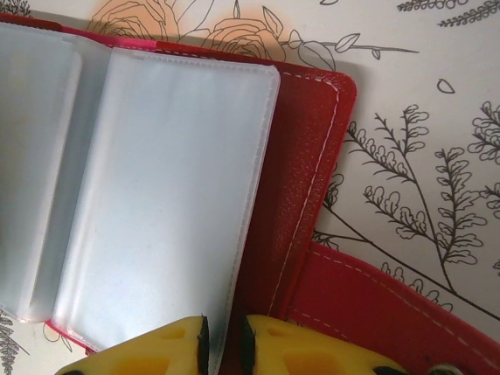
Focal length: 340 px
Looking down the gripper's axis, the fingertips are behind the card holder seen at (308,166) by 1.1 centimetres.
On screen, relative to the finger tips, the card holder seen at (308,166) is higher.
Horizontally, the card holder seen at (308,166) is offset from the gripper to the right.
